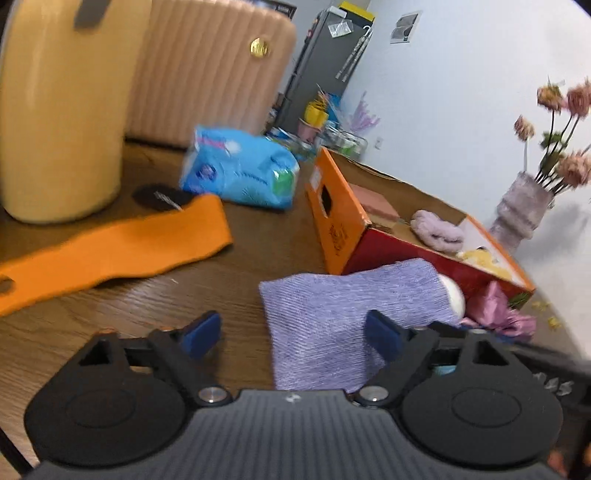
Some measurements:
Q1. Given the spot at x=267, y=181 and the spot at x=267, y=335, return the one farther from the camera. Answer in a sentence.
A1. The spot at x=267, y=181 lies farther out.

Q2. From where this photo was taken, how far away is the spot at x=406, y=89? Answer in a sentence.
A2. It's 1.545 m away.

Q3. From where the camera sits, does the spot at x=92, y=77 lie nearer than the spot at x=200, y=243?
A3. Yes.

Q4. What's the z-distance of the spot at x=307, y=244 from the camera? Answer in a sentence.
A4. That's 0.293 m.

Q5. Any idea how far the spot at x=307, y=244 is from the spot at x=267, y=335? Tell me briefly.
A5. approx 0.133 m

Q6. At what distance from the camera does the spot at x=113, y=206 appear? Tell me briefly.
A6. 0.220 m from the camera.

